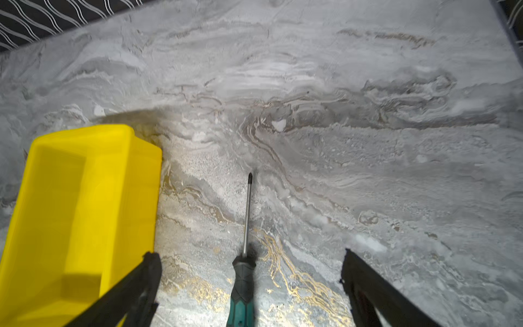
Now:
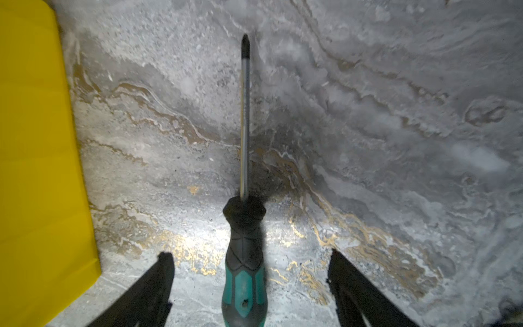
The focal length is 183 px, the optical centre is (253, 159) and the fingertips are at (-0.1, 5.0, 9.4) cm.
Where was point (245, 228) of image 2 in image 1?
[243, 273]
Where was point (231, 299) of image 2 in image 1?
[232, 320]
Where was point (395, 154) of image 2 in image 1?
[327, 237]
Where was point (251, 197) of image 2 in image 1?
[249, 256]
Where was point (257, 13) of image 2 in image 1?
[257, 161]
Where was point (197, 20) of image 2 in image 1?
[229, 162]
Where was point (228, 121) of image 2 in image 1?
[239, 211]
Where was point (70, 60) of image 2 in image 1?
[164, 173]
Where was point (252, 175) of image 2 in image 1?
[250, 243]
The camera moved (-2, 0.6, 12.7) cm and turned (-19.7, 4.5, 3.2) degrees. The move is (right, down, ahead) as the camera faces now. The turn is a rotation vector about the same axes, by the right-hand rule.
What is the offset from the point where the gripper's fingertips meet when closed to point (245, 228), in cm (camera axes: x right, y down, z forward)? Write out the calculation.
Match in image 1: (243, 273)
Lens distortion: small, but non-square pixels can throw off triangulation
Estimated depth ≈ 11.8 cm
Right of the camera ≈ -0.5 cm
Down from the camera ≈ 4.2 cm
Offset = (right, down, depth) - fingertips = (-0.5, 4.2, 11.8) - (-0.1, 5.0, 9.4) = (-0.4, -0.8, 2.4) cm
Would the fingertips close on that exact spot? no
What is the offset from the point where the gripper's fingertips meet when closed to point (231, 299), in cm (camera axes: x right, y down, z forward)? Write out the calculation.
Match in image 1: (232, 320)
Lens distortion: small
Without the rotation = (232, 320) rotated by (19.7, -4.5, -3.2) degrees = (229, 234)
Disparity in y = 234 - 299 = -65 px
Pixels from centre = 234 - 159 = 75 px
Depth = (focal length × move down - pixels from centre × move ahead) / disparity = (183 × 0.6 - 75 × 12.7) / (-65) = (109.8 - 952.5) / (-65) = -842.7 / (-65) = 13.0 cm
Right of the camera ≈ -1.5 cm
Down from the camera ≈ 9.3 cm
Offset = (right, down, depth) - fingertips = (-1.5, 9.3, 13.0) - (-0.1, 5.0, 9.4) = (-1.4, 4.3, 3.6) cm
Would the fingertips close on that exact spot? no
